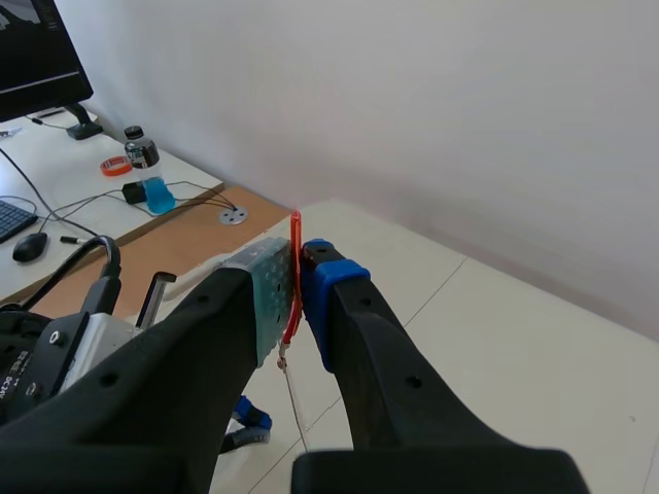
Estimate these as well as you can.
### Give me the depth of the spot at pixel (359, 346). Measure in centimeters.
Somewhere near 7.9 cm.

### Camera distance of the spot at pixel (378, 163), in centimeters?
About 76.5 cm.

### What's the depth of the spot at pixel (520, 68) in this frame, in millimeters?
I'd estimate 517 mm.

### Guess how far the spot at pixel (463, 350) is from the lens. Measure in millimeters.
Close to 451 mm.

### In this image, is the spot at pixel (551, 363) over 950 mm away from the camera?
no

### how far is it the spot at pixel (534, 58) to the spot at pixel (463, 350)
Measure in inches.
About 14.6 in, straight-line.

